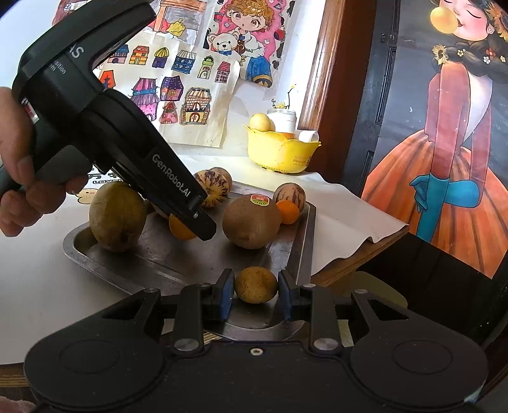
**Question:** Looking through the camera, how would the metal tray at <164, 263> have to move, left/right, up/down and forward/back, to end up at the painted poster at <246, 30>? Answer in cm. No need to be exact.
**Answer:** right 5 cm; up 57 cm; forward 33 cm

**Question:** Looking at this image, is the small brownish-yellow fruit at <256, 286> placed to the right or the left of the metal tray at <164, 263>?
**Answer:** right

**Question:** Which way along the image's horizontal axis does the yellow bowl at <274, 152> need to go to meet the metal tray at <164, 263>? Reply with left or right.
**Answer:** left

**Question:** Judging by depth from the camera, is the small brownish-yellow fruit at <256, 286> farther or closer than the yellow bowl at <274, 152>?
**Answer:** closer

